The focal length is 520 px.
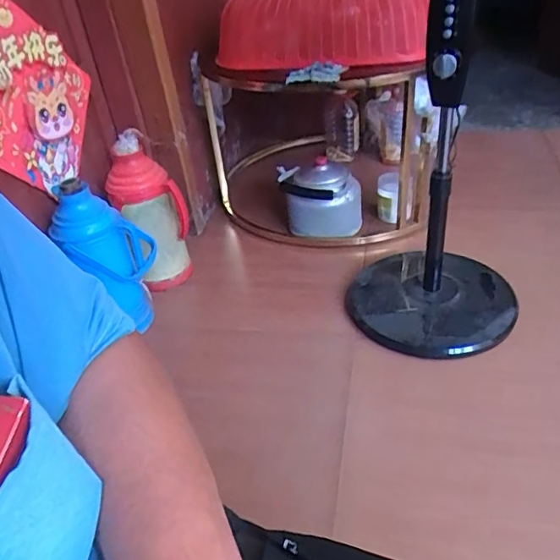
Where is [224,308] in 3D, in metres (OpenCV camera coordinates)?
(-0.135, 0.069, 1.259)

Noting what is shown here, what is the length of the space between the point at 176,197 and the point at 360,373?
1.879 ft

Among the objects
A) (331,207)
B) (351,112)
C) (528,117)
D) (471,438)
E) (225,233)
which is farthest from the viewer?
(528,117)

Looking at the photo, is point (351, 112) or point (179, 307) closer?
point (179, 307)

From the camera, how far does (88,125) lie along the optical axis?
1.242 m

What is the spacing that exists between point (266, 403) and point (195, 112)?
2.712 feet

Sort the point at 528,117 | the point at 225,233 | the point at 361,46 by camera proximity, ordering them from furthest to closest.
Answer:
the point at 528,117 → the point at 225,233 → the point at 361,46

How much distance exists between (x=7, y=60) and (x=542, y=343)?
1187 millimetres

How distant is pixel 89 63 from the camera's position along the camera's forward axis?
1176mm

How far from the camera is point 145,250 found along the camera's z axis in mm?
1160

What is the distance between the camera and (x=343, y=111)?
1697 millimetres

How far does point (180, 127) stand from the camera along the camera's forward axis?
1308mm

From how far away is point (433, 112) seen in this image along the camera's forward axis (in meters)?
1.169

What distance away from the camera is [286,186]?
135.8 centimetres

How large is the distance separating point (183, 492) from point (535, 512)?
73.2 centimetres

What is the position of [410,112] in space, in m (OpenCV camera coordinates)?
(0.309, -0.397, 1.222)

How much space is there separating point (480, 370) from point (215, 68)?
0.923 metres

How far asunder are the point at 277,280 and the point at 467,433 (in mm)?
640

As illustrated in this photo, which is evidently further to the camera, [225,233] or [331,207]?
[225,233]

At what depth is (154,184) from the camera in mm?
1169

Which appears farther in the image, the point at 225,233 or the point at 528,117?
the point at 528,117

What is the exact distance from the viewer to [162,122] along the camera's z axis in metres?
1.280

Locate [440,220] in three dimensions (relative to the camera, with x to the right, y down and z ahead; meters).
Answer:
(0.325, -0.121, 1.050)
